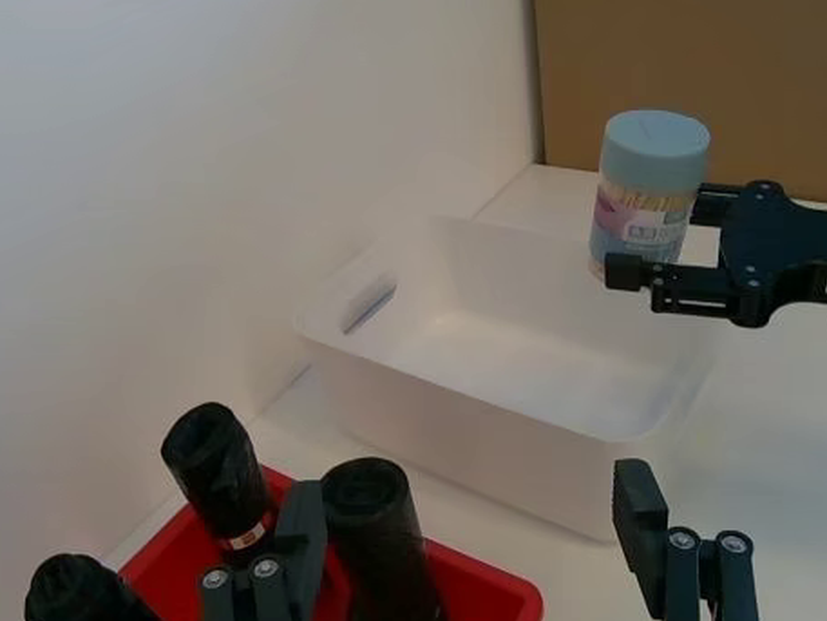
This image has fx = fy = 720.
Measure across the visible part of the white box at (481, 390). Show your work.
True size ≈ 21.3 cm
Endpoints: (446, 475), (547, 237)
Size in the image = √((547 - 446)² + (475 - 237)²) = 259 px
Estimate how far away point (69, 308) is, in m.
0.474
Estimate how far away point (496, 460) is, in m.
0.483
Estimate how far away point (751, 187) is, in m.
0.375
